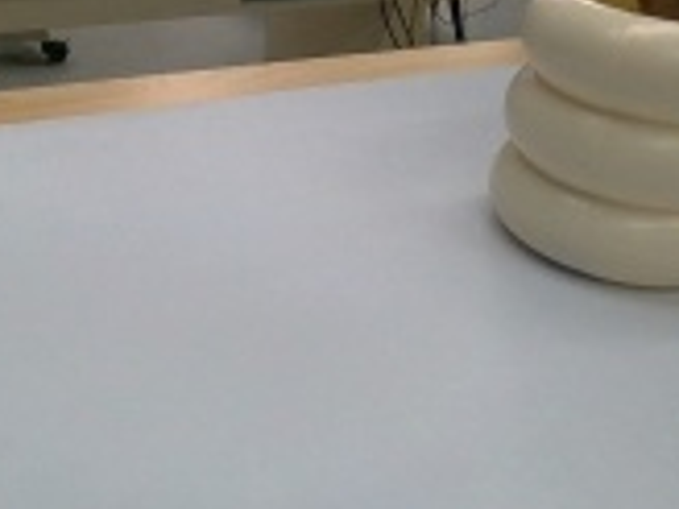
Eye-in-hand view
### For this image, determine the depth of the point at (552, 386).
29.6 cm

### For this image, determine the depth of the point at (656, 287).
35.6 cm

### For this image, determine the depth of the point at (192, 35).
212.0 cm

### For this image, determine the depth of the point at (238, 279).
32.8 cm

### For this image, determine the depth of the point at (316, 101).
48.6 cm

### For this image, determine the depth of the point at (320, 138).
44.3 cm

